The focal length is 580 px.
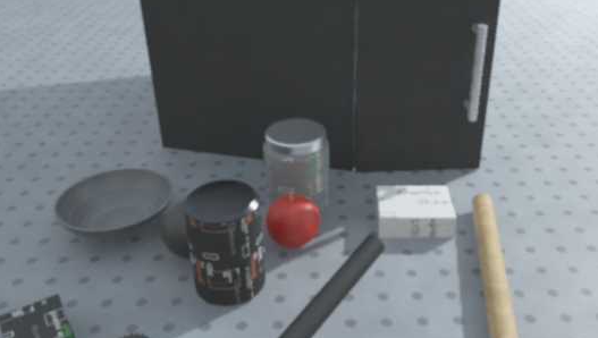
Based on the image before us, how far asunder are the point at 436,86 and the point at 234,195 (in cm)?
32.6

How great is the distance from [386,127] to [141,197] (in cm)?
33.5

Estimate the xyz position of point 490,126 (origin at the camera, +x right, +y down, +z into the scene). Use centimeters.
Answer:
(31.4, -6.9, 93.2)

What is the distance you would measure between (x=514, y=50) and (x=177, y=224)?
92.0 centimetres

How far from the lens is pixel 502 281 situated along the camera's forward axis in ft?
1.907

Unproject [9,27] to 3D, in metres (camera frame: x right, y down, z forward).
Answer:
(-0.727, -0.357, 1.489)

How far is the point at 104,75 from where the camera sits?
118.1 cm

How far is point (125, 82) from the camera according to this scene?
3.760ft

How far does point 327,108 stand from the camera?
78.6 centimetres

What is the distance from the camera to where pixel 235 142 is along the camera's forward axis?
0.860 m

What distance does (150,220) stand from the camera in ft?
2.242

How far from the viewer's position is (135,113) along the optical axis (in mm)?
1016

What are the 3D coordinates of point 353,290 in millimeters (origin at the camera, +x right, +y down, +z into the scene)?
(58, 127, 615)

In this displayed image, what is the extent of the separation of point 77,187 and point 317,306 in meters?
0.386

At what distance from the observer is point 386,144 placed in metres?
0.793

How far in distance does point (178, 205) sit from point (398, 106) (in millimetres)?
314

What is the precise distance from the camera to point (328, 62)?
0.752 m
